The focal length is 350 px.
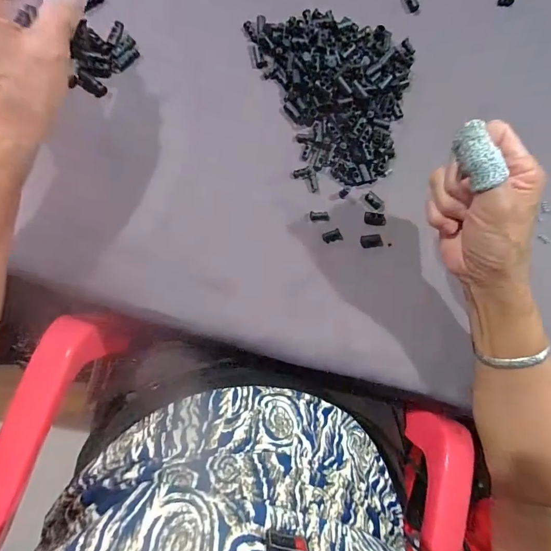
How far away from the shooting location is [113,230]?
0.32 metres

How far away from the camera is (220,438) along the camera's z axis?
0.942 feet

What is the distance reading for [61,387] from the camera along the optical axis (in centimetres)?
33.6

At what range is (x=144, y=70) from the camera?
1.127 ft

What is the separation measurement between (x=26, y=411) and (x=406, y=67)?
0.48m

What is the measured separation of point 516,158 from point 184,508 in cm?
31.9

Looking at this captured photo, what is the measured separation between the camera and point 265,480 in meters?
0.26

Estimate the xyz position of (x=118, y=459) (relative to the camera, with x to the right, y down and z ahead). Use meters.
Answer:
(-0.130, 0.154, 0.299)

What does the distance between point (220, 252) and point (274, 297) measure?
0.205 feet

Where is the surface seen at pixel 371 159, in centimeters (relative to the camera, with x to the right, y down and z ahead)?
(9.3, -11.2, 33.6)

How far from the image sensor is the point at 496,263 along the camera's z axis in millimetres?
241

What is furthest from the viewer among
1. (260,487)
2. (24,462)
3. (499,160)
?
(24,462)

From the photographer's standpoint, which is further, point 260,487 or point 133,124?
point 133,124

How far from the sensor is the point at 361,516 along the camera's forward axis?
268 millimetres

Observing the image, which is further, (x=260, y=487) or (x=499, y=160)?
(x=260, y=487)

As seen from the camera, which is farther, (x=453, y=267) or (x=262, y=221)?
(x=262, y=221)

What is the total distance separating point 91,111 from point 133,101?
0.124ft

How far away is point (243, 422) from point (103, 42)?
0.37 metres

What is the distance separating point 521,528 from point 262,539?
0.22m

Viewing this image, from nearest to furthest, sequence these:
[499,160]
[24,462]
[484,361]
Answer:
1. [499,160]
2. [484,361]
3. [24,462]

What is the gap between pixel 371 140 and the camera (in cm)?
33.5

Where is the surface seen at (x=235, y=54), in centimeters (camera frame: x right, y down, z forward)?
(-3.8, -21.8, 35.3)

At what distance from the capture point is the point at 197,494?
0.23m
